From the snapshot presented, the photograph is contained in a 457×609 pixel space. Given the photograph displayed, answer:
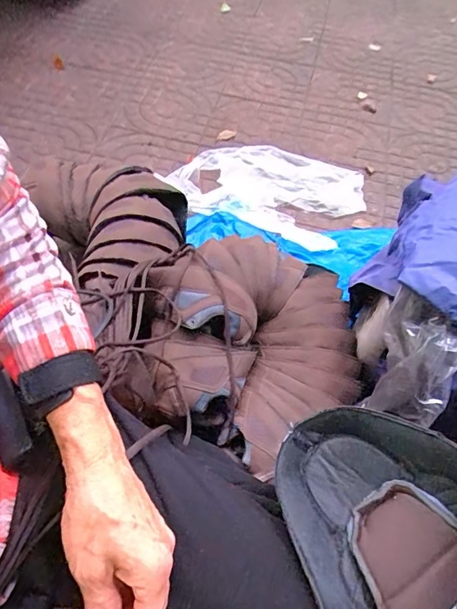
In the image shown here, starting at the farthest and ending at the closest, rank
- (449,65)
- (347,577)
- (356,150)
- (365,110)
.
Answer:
(449,65), (365,110), (356,150), (347,577)

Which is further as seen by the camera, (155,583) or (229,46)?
(229,46)

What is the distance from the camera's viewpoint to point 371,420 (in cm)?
37.1

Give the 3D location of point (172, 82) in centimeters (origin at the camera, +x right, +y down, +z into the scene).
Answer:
(-17.9, -70.6, 140.6)

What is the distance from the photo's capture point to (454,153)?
1309mm

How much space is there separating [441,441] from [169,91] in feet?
4.55

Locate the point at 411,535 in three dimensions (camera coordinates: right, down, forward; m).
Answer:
(0.140, 0.177, 0.338)

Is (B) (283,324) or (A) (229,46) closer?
(B) (283,324)

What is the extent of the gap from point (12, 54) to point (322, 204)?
1.13 metres

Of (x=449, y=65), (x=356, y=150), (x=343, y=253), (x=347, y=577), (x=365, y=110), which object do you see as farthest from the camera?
(x=449, y=65)

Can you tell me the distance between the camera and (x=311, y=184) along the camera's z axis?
43.18 inches

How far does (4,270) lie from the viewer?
297 mm

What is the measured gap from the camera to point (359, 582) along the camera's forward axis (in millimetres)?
331

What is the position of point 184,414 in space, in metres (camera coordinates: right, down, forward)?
(-0.062, 0.154, 0.609)

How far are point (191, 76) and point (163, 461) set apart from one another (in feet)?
4.37

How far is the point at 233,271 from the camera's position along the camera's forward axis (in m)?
0.67

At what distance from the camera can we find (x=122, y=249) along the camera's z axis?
0.74 m

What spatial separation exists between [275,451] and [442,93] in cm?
146.6

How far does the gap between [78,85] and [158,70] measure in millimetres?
257

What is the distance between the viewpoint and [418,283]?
1.818 ft

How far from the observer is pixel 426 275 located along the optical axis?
552 millimetres

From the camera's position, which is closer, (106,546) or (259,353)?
(106,546)
